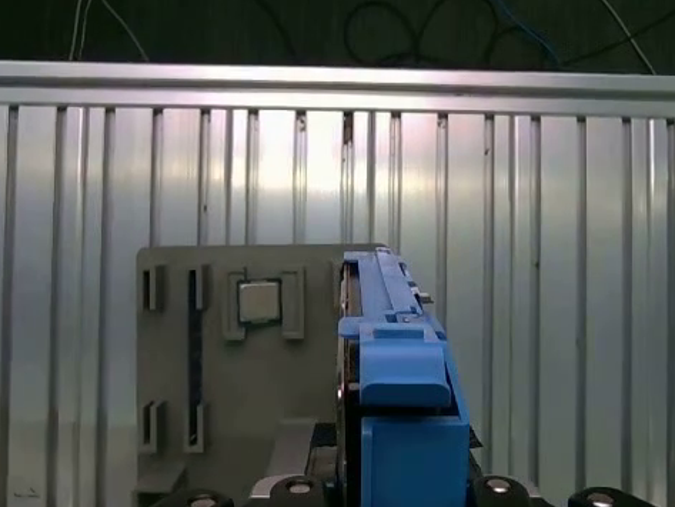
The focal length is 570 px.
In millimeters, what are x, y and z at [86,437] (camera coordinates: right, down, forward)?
(-207, 152, 476)

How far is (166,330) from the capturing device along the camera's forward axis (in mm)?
466

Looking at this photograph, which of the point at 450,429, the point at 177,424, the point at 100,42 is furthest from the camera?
the point at 100,42

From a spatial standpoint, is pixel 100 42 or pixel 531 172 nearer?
pixel 531 172

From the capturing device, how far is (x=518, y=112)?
0.48 meters

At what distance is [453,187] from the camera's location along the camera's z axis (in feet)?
1.57

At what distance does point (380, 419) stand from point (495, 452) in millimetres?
413

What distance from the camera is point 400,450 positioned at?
0.11 metres

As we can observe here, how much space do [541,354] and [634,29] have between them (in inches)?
46.55

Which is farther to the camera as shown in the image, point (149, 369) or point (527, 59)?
point (527, 59)

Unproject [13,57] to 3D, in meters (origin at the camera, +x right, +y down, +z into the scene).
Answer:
(-0.756, -0.457, 1.311)

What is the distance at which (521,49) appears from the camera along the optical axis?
1.31 metres

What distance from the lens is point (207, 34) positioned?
130.5 cm

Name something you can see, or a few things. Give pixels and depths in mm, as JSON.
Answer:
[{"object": "ribbed aluminium table", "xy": [612, 239], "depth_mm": 478}]

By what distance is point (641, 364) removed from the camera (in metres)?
0.48

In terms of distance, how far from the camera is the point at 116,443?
0.48m

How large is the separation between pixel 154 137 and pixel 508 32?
1.09 m

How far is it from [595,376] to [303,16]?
1099mm
